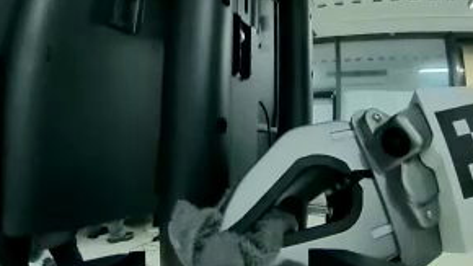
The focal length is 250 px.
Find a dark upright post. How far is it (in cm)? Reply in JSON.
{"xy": [196, 48], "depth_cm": 15.8}
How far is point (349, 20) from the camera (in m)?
3.18
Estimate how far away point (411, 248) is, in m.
0.12
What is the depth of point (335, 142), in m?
0.15
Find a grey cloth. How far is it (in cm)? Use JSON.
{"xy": [221, 250], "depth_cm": 10.7}
